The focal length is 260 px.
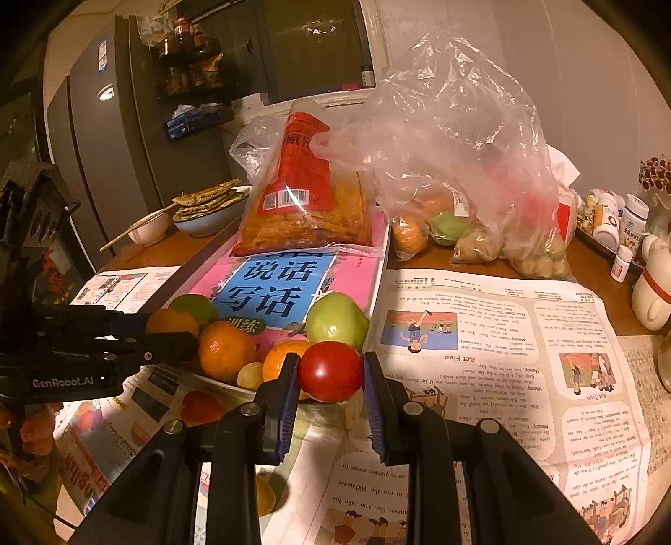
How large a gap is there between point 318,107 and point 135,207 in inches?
35.32

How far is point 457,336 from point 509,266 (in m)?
0.137

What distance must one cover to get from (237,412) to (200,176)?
1.286 meters

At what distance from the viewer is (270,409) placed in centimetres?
7.8

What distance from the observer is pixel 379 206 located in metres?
0.303

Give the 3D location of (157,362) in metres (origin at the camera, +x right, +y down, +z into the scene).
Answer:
(-0.102, 0.040, 0.121)

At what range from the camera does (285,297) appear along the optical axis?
0.239 meters

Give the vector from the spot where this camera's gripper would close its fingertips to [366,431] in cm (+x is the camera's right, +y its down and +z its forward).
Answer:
(1.9, 4.8, 1.1)

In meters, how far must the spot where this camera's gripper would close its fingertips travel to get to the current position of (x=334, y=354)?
0.023

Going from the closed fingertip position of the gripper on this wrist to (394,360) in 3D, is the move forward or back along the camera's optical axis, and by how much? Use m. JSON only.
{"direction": "forward", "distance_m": 0.050}

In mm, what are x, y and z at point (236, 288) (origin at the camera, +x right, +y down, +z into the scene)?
(-104, -5, 263)

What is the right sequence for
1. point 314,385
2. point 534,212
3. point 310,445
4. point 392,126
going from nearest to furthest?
point 314,385 < point 310,445 < point 534,212 < point 392,126

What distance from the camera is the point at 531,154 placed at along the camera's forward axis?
5.77 inches

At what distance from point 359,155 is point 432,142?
87 millimetres

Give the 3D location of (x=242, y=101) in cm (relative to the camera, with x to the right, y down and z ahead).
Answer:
(-48.9, -103.0, 103.7)

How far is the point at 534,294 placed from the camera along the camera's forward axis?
202mm

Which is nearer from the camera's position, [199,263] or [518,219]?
[518,219]

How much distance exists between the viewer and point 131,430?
142mm

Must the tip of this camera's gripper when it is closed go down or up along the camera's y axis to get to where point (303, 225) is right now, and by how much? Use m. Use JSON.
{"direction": "up", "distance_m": 0.112}

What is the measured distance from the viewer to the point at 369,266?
10.35 inches

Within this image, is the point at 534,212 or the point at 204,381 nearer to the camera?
the point at 204,381

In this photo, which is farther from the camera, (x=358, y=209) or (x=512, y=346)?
(x=358, y=209)

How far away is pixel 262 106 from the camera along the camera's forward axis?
1050mm

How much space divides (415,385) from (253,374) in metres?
0.106

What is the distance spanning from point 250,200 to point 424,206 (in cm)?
24.2

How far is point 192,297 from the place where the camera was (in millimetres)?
196

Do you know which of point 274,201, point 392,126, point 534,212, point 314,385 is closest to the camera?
point 314,385
